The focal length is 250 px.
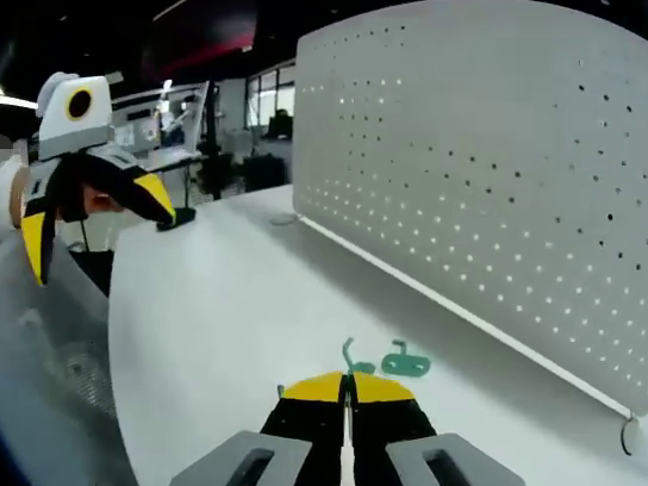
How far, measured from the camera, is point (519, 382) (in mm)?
168

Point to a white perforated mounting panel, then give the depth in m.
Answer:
(509, 175), 0.185 m

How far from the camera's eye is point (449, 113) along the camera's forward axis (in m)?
0.21

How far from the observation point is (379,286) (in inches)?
12.62

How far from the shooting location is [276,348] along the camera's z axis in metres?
0.23

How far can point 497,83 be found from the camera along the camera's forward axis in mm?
161

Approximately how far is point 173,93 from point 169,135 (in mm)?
1652

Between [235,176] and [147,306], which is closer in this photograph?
[147,306]

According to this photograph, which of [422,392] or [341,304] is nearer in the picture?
[422,392]

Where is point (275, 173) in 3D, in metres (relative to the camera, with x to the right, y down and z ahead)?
(-0.528, -0.753, 2.634)

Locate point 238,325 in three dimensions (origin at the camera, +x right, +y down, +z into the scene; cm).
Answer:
(-9.4, 8.9, 25.5)

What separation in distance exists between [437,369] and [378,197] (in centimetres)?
22.8

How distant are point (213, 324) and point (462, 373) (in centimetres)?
26.6

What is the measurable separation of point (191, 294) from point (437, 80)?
390 mm

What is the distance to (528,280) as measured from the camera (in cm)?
18.9

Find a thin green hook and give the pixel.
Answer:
(351, 367)

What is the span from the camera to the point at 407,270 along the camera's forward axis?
0.32m

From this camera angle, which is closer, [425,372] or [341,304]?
[425,372]

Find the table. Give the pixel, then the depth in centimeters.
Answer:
(223,305), 28.2 centimeters

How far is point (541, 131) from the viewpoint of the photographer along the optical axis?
0.14 meters
